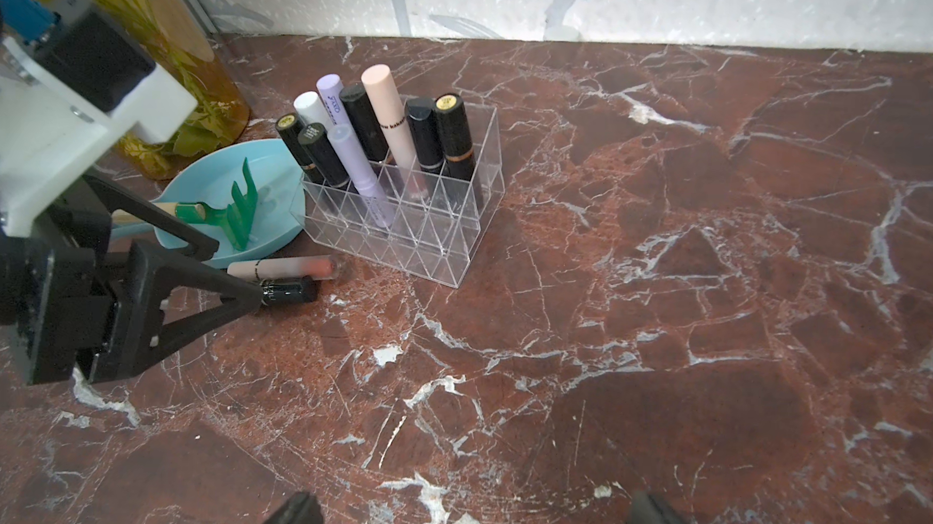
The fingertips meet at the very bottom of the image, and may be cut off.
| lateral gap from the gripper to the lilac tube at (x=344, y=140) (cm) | left by 8.6 |
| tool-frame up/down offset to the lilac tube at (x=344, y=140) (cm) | up by 7.1 |
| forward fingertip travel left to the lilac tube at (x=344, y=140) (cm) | 19.1 |
